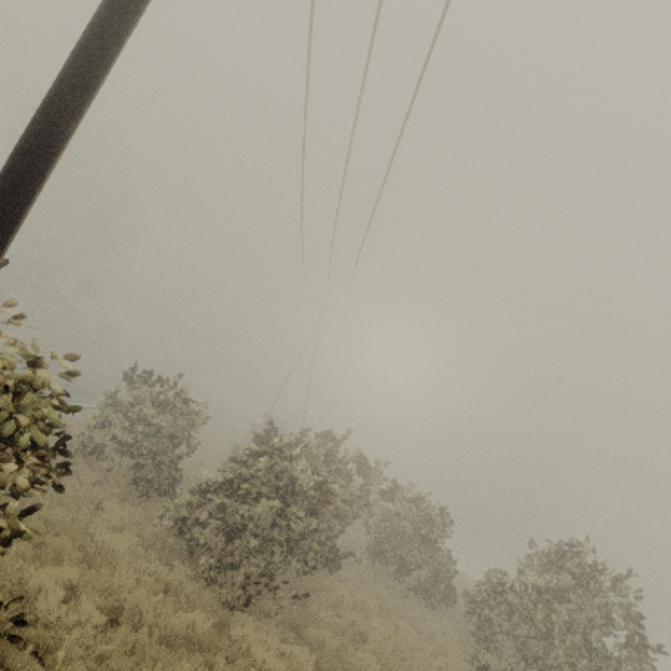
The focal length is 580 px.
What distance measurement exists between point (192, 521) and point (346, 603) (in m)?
4.33

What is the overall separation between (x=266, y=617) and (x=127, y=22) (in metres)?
9.90

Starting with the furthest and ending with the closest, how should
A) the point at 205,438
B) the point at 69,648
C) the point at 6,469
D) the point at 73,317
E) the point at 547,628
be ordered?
the point at 73,317 → the point at 205,438 → the point at 547,628 → the point at 69,648 → the point at 6,469

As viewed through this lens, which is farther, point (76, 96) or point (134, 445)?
point (134, 445)

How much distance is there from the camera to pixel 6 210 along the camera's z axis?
348 centimetres

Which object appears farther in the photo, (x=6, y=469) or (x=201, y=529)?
(x=201, y=529)

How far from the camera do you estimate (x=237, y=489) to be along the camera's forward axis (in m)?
11.0

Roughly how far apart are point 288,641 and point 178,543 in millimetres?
2788

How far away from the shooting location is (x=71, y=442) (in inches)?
611

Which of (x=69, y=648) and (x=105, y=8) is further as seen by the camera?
(x=69, y=648)

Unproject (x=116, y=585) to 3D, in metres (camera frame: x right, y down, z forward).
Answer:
(-3.11, 3.53, 7.89)

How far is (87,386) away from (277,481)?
20459 millimetres

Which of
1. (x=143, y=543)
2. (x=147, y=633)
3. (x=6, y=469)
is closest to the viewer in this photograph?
(x=6, y=469)

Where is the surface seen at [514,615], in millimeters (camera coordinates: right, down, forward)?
(3895, 6233, 13077)

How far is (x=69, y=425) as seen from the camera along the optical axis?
17.3 m

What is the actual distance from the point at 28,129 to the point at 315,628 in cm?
931

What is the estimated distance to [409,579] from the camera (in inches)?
646

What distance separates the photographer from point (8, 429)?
156 inches
